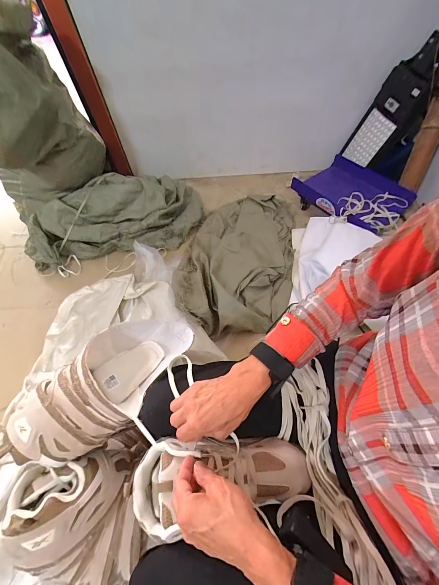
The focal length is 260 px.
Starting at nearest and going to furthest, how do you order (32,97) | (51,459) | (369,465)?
(369,465) < (51,459) < (32,97)

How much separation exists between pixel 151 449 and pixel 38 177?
1075 millimetres

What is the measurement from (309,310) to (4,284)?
119.6cm

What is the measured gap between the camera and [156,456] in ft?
1.269

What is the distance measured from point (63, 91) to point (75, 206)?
16.20 inches

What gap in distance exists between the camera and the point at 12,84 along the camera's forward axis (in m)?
0.689

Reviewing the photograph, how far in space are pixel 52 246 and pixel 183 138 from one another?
0.776 m

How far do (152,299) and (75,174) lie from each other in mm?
650

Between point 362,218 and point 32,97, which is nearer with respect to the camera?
point 32,97

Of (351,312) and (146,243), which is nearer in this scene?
(351,312)

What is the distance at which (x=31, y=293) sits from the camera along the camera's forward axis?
1009 millimetres

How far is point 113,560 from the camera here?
371mm

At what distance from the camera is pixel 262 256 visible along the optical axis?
39.16 inches

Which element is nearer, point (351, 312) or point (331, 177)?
point (351, 312)

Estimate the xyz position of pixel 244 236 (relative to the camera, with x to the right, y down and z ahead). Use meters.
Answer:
(0.100, -0.225, 1.022)

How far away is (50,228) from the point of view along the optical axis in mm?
1045

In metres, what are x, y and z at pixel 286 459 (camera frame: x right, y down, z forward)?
(0.095, 0.238, 0.363)

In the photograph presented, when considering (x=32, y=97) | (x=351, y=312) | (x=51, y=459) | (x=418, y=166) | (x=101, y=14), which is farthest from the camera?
(x=418, y=166)

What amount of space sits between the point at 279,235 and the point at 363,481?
0.904 m

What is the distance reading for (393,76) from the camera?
1.062m

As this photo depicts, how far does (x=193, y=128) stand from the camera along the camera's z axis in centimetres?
114.8

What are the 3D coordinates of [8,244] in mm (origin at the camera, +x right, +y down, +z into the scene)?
(-965, -220, 1168)

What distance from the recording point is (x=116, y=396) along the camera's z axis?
464 mm
